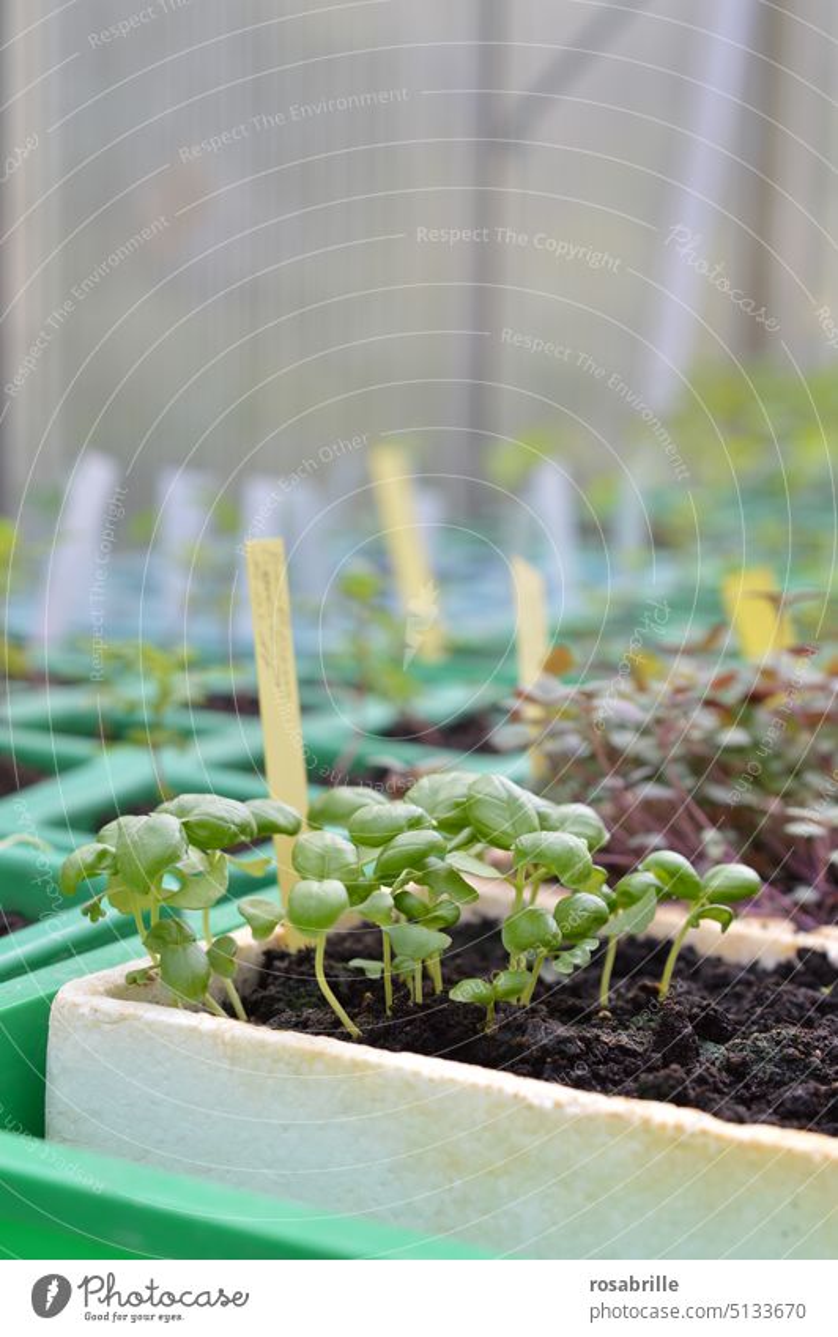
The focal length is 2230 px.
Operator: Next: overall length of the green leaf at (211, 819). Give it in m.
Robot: About 0.019 m.
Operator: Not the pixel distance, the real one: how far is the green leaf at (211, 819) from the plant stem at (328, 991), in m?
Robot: roughly 0.043 m
